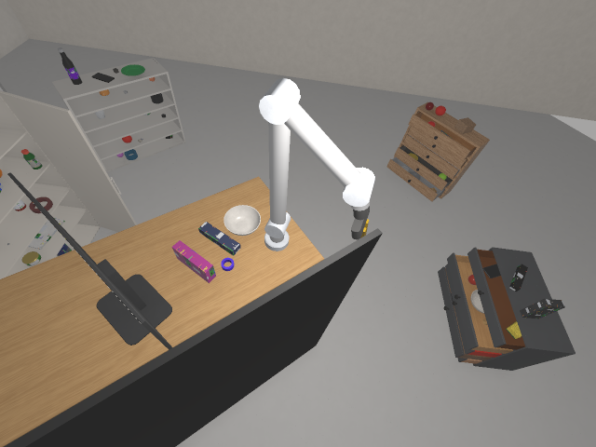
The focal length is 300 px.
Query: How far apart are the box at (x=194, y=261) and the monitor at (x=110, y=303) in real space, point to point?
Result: around 31.5 cm
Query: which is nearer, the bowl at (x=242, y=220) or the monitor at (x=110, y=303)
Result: the monitor
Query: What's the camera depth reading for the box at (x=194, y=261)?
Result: around 106.9 cm
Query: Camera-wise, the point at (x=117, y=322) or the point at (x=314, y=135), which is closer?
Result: the point at (x=314, y=135)
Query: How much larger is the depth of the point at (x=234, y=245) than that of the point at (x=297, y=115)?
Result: around 45.4 cm
